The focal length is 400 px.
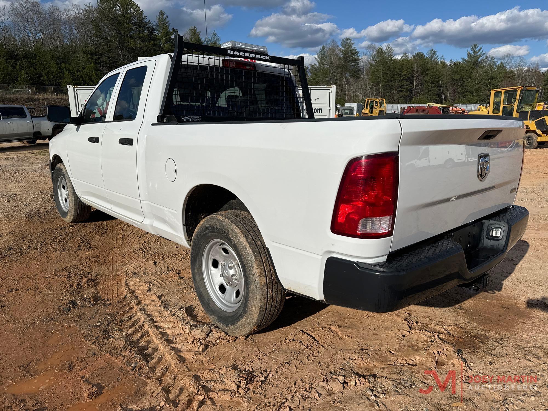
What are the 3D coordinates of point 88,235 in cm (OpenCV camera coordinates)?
(-255, 41, 544)

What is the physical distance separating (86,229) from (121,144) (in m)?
2.42

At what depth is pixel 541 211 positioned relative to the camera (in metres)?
6.47

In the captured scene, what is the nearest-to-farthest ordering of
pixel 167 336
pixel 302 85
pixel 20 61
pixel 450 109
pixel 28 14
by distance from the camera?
pixel 167 336, pixel 302 85, pixel 450 109, pixel 20 61, pixel 28 14

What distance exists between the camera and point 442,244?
2381 mm

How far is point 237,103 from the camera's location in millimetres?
4121

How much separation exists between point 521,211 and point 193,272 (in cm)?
272

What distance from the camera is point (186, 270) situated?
433 centimetres

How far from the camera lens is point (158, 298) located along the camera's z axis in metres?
3.66

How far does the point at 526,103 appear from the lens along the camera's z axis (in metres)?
19.5

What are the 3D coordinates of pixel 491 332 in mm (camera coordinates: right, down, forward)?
(1663, 971, 3023)

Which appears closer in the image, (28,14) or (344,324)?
(344,324)

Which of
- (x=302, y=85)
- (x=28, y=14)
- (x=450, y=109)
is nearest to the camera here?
(x=302, y=85)

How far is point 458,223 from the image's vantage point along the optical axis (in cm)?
258

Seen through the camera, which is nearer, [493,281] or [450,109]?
[493,281]

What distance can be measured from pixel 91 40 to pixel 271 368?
6682 centimetres

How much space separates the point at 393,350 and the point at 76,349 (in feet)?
7.53

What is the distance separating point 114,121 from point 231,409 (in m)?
3.01

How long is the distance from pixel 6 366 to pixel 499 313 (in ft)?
12.4

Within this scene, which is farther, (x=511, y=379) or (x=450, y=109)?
(x=450, y=109)

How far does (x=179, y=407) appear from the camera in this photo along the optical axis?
2.31m

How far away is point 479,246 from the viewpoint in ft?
9.38

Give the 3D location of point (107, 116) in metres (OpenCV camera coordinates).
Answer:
(-1.79, -0.96, 4.25)
